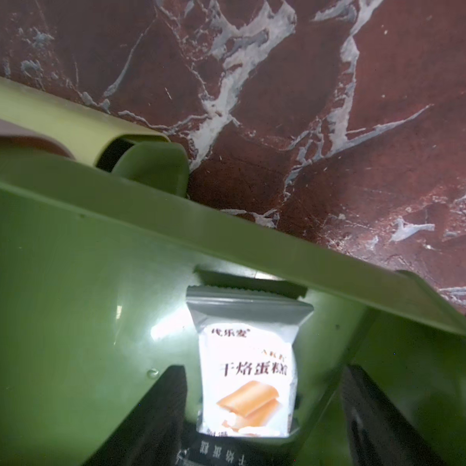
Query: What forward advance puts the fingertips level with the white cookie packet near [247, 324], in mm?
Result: Approximately 26 mm
